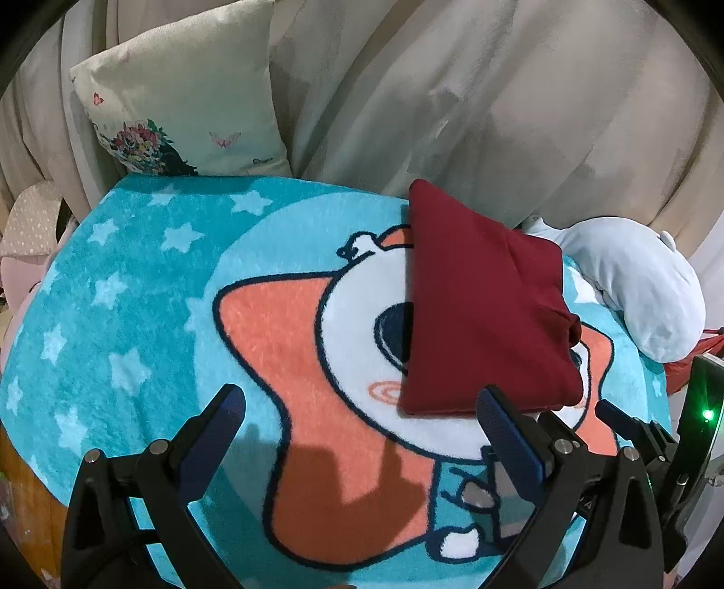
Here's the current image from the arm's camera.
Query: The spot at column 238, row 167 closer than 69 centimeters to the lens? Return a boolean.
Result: True
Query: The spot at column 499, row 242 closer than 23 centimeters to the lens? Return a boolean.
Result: False
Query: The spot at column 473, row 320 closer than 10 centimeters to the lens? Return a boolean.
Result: False
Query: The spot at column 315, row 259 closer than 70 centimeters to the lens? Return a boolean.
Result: True
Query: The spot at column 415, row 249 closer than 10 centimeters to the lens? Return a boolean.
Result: False
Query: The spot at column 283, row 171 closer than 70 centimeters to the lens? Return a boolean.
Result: True
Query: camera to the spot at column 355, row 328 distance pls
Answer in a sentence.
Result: The spot at column 355, row 328 has a depth from the camera of 26.1 centimeters.
